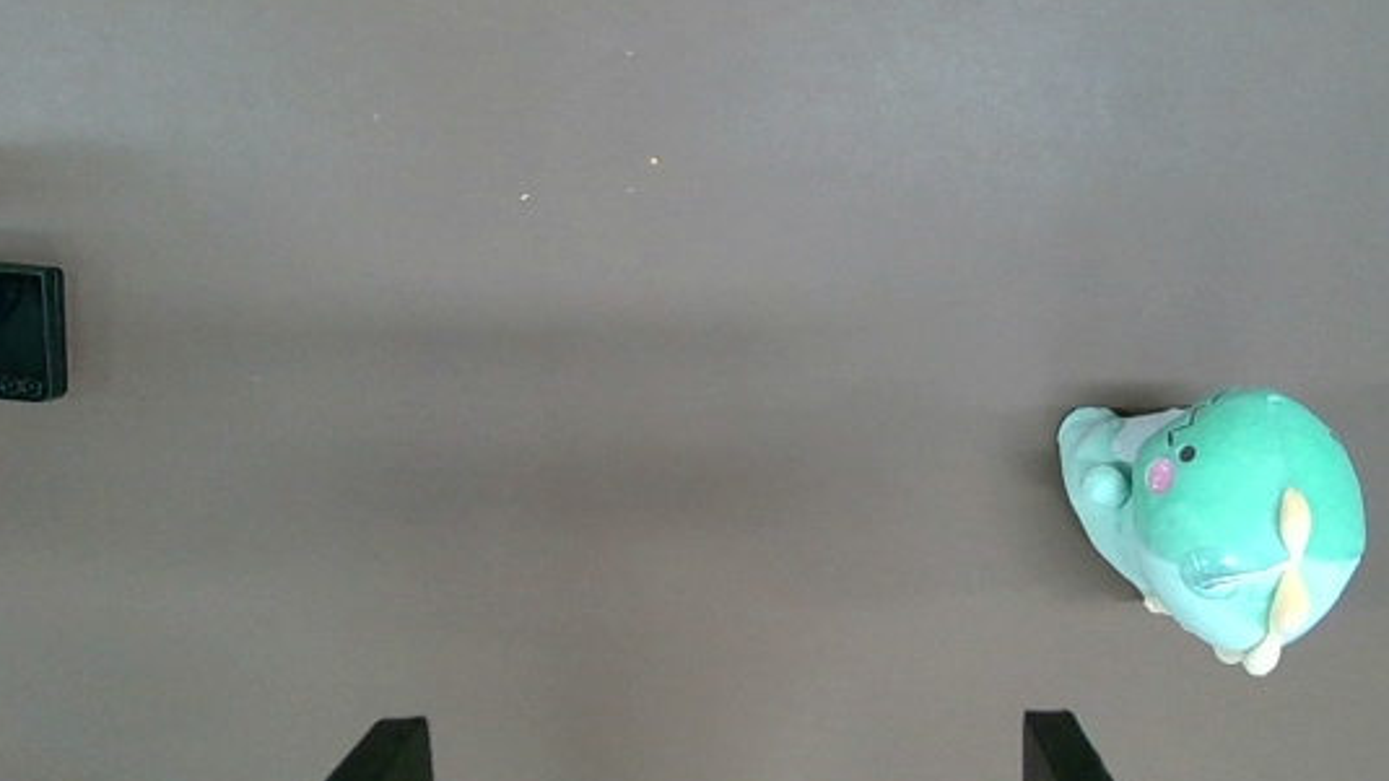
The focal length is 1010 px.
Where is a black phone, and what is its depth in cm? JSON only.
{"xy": [14, 325], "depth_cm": 60.2}
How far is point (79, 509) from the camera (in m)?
0.639
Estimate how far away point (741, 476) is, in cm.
62.4
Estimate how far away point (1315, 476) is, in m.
0.441
